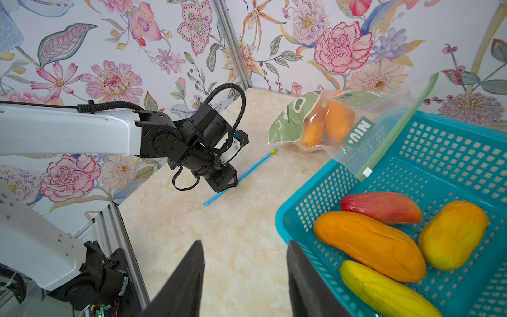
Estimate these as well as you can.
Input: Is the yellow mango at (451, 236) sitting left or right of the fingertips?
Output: Right.
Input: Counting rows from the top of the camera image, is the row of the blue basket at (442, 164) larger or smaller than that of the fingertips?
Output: Smaller.
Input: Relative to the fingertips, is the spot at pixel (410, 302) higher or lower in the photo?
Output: Lower.
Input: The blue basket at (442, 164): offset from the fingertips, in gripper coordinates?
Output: Right 37 cm, down 8 cm and forward 23 cm.
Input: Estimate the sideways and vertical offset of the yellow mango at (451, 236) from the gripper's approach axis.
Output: Right 30 cm and down 13 cm.
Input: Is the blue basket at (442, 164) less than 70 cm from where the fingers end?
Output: Yes.
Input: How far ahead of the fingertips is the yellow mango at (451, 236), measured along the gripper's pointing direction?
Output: 12 cm.
